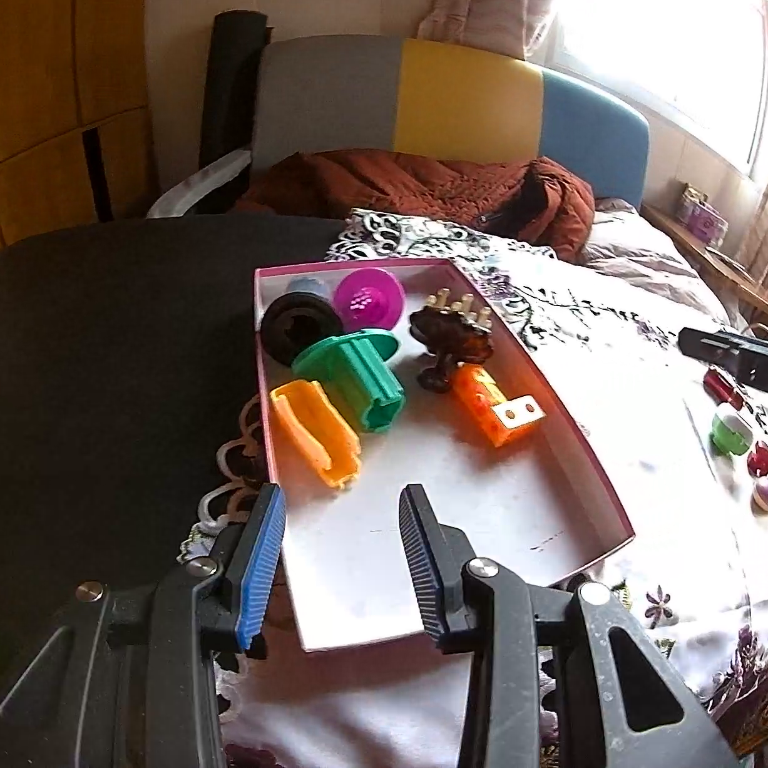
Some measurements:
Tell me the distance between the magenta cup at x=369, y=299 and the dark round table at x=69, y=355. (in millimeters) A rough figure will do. The distance is about 278 mm.
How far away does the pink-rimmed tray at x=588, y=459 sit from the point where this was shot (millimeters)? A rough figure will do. Estimated at 204 mm.
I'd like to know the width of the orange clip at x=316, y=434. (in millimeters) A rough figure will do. Approximately 32 mm.
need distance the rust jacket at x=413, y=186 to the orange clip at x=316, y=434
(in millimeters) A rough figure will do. 675 mm or so.
